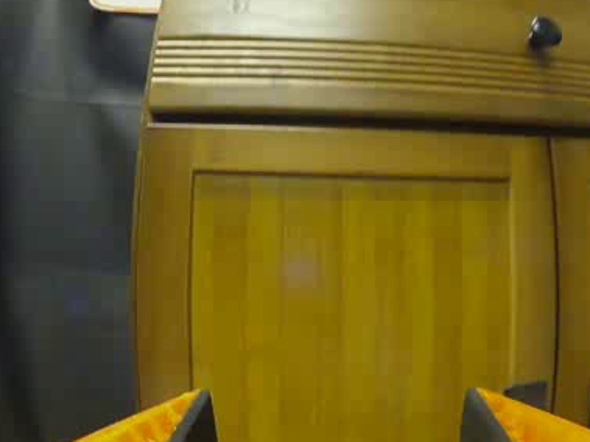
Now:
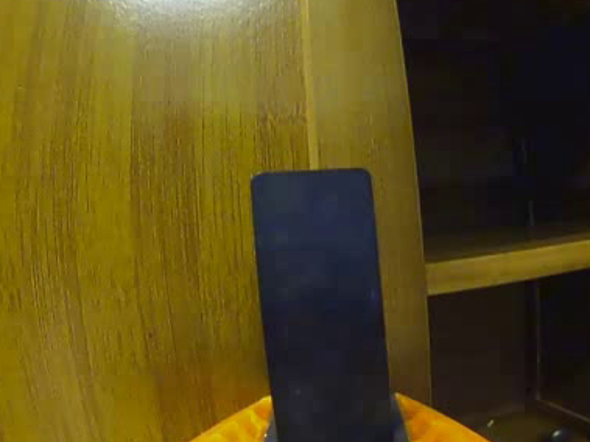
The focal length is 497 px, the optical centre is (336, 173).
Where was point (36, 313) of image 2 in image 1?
out of view
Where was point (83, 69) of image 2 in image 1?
[405, 328]
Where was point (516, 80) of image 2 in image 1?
out of view
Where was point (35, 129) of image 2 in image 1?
[381, 360]
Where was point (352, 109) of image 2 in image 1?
[529, 343]
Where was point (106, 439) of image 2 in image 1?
out of view
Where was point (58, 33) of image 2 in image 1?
[389, 307]
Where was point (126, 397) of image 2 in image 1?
out of view
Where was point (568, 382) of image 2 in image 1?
out of view
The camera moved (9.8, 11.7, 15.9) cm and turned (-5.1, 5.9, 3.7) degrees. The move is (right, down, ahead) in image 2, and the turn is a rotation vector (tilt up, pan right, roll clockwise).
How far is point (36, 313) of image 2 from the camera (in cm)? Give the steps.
In image 1: out of view, so can't triangulate
Depth ≈ 12.6 cm
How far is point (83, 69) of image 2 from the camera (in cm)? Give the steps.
In image 1: (405, 328)
Lens distortion: too large to triangulate
Depth ≈ 14.1 cm
